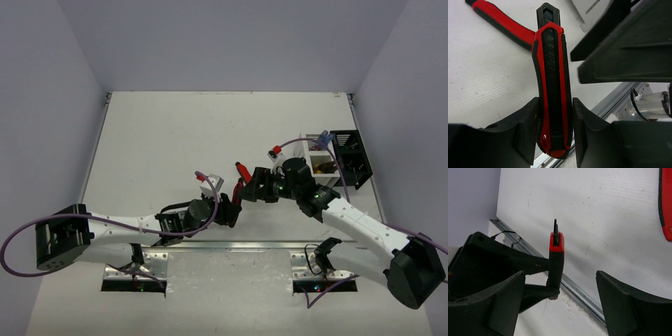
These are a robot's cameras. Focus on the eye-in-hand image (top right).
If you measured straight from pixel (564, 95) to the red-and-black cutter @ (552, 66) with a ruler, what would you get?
About 1.2 in.
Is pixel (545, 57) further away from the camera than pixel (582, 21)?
No.
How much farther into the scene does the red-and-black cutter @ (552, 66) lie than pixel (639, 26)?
About 1.7 in.
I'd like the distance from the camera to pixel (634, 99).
About 14.7 in.
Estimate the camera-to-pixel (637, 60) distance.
About 3.6 in.
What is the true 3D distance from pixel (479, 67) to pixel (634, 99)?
About 14.8 in.
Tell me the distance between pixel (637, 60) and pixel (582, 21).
About 13.4 in.
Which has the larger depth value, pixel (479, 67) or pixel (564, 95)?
Pixel (479, 67).
